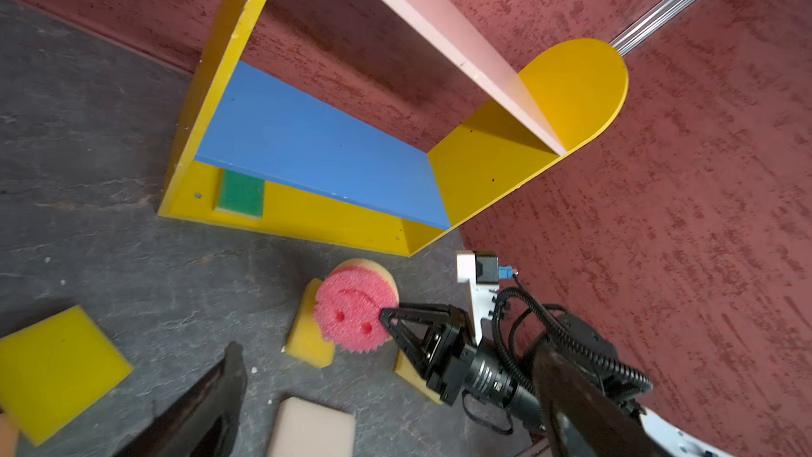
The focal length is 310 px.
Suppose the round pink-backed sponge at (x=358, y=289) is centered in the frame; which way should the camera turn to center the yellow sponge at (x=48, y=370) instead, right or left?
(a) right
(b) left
(b)

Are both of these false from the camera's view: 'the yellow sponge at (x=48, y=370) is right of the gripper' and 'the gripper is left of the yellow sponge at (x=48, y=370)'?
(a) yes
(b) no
(a)

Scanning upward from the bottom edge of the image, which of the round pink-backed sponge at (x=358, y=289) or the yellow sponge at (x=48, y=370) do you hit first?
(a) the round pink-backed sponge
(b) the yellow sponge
(b)

